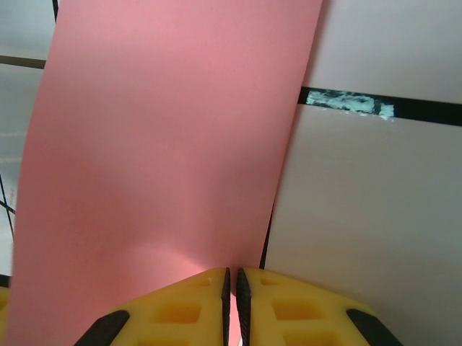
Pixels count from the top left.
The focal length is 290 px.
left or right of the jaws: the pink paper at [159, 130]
Left, no doubt.
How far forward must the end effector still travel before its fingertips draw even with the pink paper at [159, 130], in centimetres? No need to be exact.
That'd be 2 centimetres.
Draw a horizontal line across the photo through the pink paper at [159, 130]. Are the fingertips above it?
No.
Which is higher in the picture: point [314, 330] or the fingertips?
In the picture, the fingertips appear higher than point [314, 330].
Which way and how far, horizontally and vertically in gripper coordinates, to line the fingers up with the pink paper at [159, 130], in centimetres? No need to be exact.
Move 2 centimetres left and 4 centimetres up.
